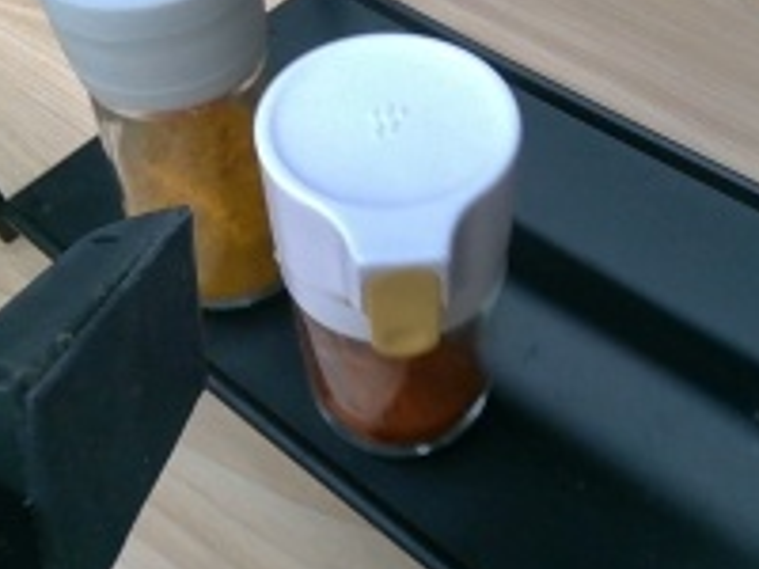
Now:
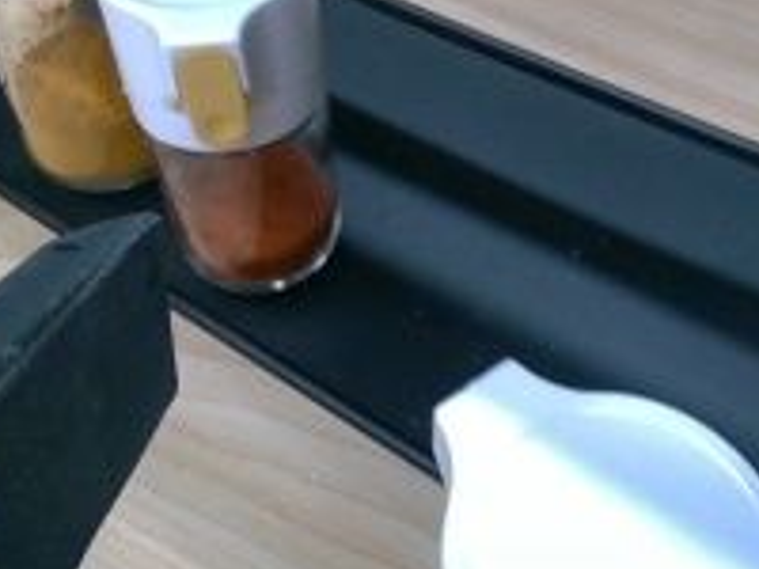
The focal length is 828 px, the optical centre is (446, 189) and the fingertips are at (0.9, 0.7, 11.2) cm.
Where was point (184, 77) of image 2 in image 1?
[373, 295]
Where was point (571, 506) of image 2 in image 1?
out of view
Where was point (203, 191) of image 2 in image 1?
[358, 370]
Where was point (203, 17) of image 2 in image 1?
[400, 220]
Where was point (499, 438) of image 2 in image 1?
out of view
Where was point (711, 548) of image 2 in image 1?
out of view
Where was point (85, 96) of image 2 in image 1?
[207, 207]
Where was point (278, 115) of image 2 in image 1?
[462, 304]
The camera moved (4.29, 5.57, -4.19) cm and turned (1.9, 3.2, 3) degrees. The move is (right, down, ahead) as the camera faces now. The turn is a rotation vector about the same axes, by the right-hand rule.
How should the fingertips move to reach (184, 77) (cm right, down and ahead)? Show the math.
Match in image 1: (373, 295)
Lens distortion: small
With the camera's turn undone = (373, 295) rotated by (-1.9, -3.2, -3) degrees = (332, 329)
Disparity in y = 329 - 77 = 252 px
Pixels from centre = 329 - 189 = 140 px
Depth = (focal length · move down - pixels from centre · move ahead) / disparity = (828 · 5.57 - 140 · (-4.19)) / 252 = (4611.96 - (-586.6)) / 252 = 5198.56 / 252 = 20.6 cm
Right of the camera = (x - centre x) · depth / focal length = (184 - 446) · 20.6 / 828 = -6.5 cm
Down from the camera = (y - centre y) · depth / focal length = (77 - 189) · 20.6 / 828 = -2.8 cm
From the fingertips = (right, down, depth) - fingertips = (-6.5, -2.8, 20.6) - (0.9, 0.7, 11.2) = (-7.4, -3.5, 9.4) cm
Between the fingers? no
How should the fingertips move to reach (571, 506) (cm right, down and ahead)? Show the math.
Match in image 1: out of view, so can't triangulate
Depth by eye ≈ 14.1 cm
Right of the camera = (x - centre x) · depth / focal length = (571 - 446) · 14.1 / 828 = 2.1 cm
Down from the camera = (y - centre y) · depth / focal length = (506 - 189) · 14.1 / 828 = 5.4 cm
From the fingertips = (right, down, depth) - fingertips = (2.1, 5.4, 14.1) - (0.9, 0.7, 11.2) = (1.2, 4.7, 2.9) cm
Between the fingers? no
